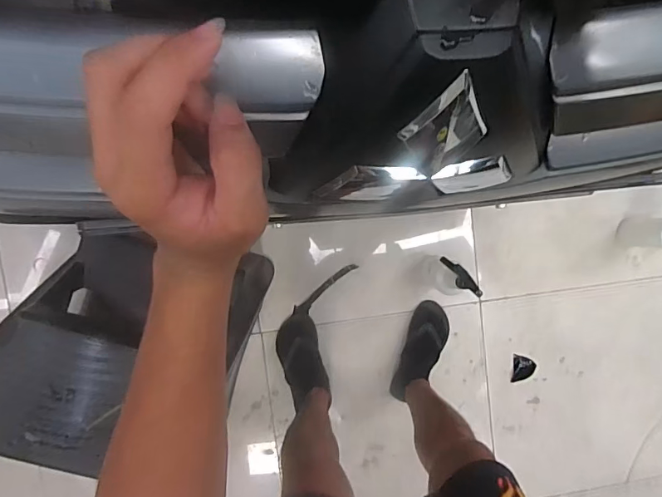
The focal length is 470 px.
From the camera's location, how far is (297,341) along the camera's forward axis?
1203 mm

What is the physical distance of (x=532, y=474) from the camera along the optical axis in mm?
1317

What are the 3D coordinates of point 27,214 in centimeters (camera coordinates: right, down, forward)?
(-32.0, -3.6, 50.4)

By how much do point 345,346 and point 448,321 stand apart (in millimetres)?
290

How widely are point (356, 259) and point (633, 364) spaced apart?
2.916ft

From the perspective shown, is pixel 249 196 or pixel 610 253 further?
pixel 610 253

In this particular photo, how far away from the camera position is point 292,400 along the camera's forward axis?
123.4cm

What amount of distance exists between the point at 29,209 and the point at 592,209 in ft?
4.350

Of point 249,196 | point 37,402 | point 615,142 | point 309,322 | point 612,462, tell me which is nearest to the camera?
point 249,196

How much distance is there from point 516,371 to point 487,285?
0.261m

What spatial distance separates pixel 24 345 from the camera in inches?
31.79

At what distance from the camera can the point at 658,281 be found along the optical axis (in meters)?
1.307

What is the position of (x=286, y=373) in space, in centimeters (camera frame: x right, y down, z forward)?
(-11.4, 32.5, 121.7)

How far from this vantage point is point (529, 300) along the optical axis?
1.290 meters

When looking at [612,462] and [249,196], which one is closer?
[249,196]

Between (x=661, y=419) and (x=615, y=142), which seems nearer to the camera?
(x=615, y=142)

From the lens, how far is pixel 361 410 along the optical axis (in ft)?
4.147

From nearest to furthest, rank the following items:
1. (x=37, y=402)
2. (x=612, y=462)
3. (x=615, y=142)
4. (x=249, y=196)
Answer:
(x=249, y=196), (x=615, y=142), (x=37, y=402), (x=612, y=462)

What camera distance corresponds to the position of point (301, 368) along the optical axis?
47.48 inches

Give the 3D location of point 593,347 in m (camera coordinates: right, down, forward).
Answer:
(0.758, 0.286, 1.317)

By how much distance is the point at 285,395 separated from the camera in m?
1.235

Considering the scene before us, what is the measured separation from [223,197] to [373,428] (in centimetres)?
116.6

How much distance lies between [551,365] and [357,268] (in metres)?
0.629
